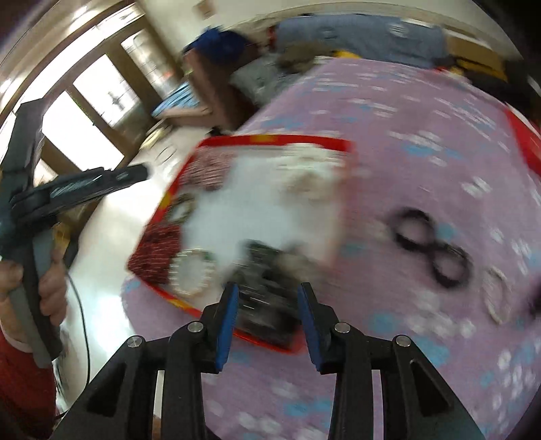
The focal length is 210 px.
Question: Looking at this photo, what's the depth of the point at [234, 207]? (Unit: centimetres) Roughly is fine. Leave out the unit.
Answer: 27

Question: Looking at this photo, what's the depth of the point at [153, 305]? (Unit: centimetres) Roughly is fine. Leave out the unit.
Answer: 25

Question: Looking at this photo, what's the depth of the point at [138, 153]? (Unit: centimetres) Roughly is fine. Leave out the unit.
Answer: 270

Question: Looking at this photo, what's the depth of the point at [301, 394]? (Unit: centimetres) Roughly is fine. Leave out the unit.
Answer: 15

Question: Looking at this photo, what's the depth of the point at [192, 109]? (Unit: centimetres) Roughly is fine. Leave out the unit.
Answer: 178

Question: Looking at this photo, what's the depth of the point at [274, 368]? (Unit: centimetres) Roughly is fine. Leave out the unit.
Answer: 17

